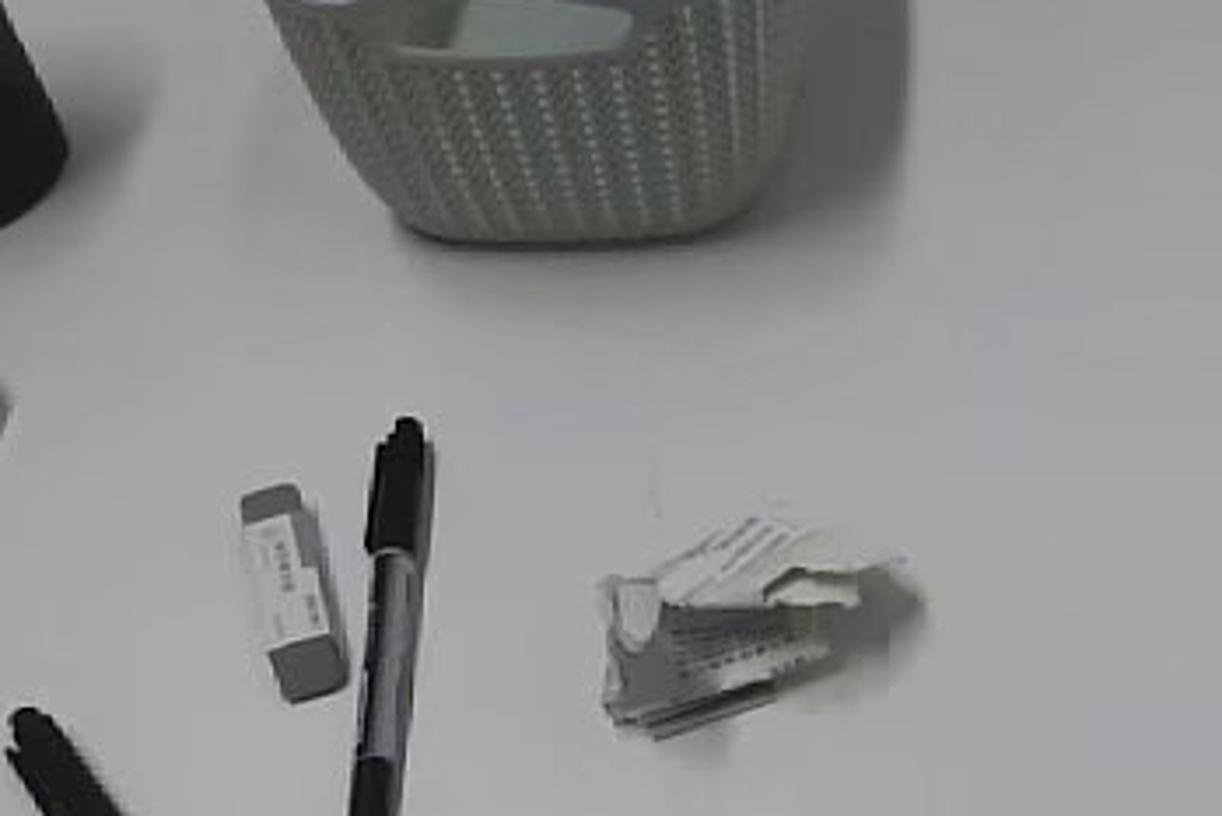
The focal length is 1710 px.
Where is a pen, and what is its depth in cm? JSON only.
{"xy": [407, 460], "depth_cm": 45.6}
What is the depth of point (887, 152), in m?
0.537
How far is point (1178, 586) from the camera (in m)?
0.424
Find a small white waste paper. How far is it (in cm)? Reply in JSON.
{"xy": [726, 625], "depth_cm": 40.9}
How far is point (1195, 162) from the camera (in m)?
0.525
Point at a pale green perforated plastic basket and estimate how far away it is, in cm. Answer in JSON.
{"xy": [547, 57], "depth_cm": 45.0}
